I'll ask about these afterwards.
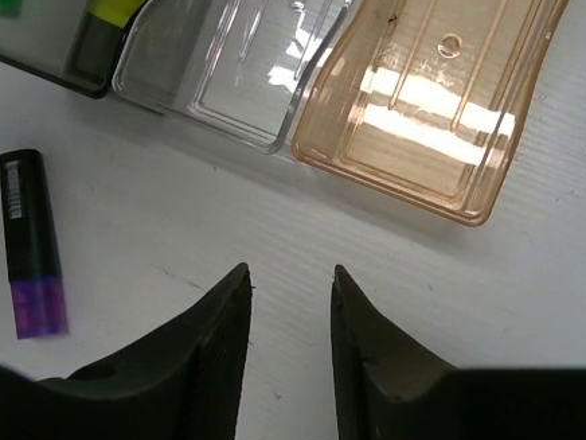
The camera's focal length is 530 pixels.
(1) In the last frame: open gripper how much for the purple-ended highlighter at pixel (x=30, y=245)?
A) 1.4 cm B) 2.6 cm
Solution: B) 2.6 cm
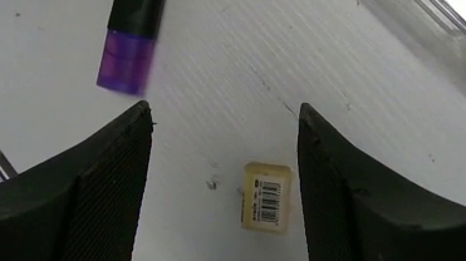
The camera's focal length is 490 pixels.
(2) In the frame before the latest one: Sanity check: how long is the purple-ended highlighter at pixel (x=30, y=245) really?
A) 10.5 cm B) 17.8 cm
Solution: A) 10.5 cm
